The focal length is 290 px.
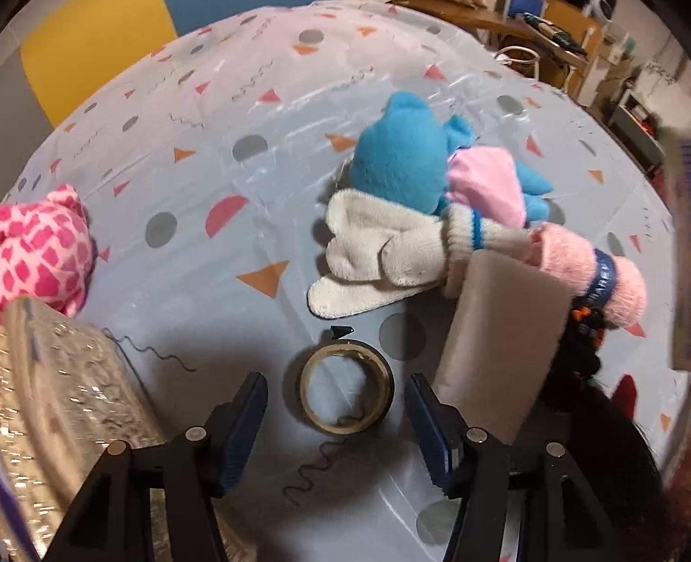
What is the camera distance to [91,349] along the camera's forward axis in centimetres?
10.4

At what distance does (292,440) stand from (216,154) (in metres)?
0.23

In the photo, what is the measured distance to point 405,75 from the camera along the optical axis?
0.816ft

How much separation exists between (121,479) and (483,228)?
0.578ft

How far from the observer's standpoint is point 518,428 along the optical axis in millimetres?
112

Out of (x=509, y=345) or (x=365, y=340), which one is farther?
(x=365, y=340)

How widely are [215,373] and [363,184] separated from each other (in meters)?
0.14

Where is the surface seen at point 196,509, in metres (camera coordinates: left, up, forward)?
(0.033, -0.050, 0.041)

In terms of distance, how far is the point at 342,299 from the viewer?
6.34 inches

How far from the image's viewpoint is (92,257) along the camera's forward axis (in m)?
0.17

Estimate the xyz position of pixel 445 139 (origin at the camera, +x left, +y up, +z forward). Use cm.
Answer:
(-6.0, 8.6, 14.9)

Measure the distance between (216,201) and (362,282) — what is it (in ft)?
0.42

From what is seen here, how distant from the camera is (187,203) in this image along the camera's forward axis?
0.639ft

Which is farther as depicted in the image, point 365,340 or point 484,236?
point 365,340

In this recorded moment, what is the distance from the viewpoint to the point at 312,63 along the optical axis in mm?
248

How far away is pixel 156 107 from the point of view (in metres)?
0.27

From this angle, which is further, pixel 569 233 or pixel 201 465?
pixel 569 233

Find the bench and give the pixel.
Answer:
[461, 14]
